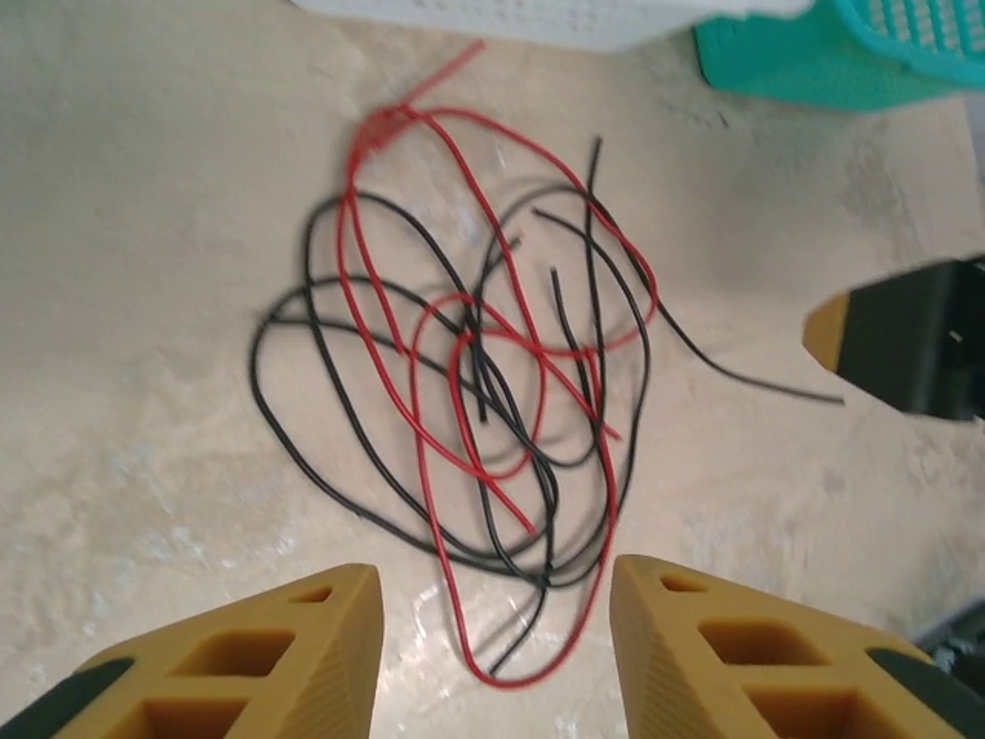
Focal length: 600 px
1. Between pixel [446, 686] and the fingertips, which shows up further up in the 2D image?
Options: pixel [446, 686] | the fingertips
the fingertips
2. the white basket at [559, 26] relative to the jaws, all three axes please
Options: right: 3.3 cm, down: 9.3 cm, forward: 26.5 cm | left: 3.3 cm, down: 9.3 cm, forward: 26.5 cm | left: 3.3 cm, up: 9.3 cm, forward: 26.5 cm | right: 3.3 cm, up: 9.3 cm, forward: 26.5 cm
right: 3.3 cm, up: 9.3 cm, forward: 26.5 cm
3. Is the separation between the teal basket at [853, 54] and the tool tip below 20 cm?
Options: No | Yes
No
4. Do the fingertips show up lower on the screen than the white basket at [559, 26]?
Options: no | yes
yes
